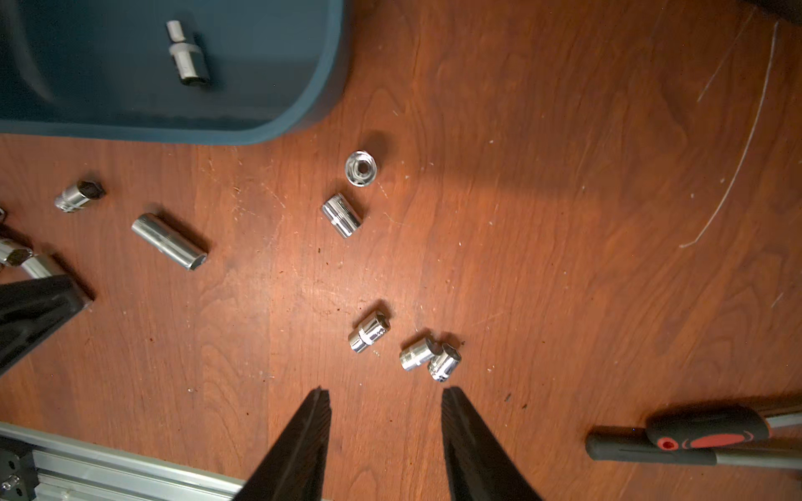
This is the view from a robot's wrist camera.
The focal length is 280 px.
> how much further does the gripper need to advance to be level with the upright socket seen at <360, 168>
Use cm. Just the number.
11.5
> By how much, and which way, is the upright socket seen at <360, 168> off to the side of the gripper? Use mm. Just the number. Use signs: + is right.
-21
